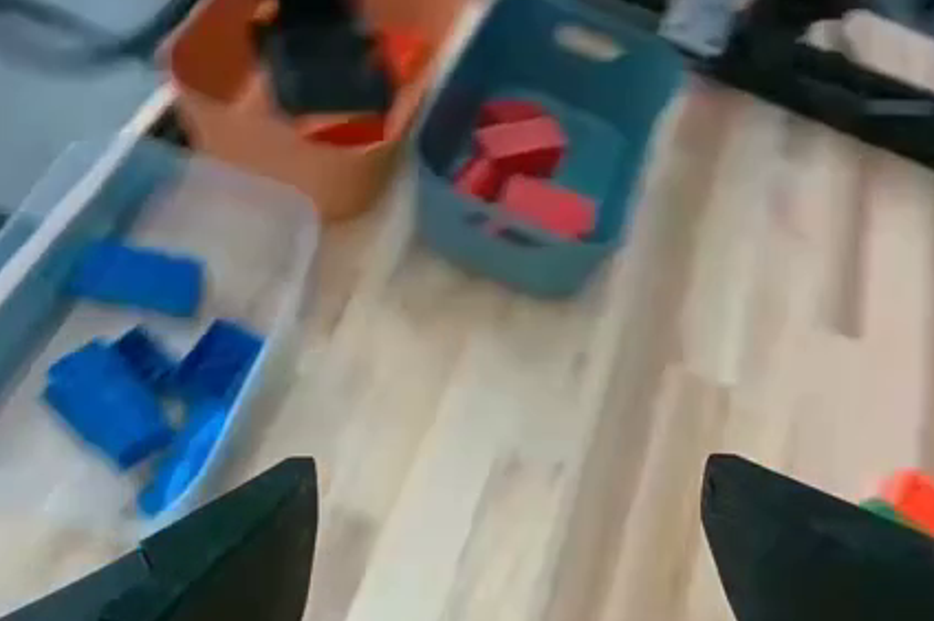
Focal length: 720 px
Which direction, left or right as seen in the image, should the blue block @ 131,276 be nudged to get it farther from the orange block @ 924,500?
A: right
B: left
B: left
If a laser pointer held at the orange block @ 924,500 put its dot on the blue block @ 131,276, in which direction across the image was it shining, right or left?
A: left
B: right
A: left
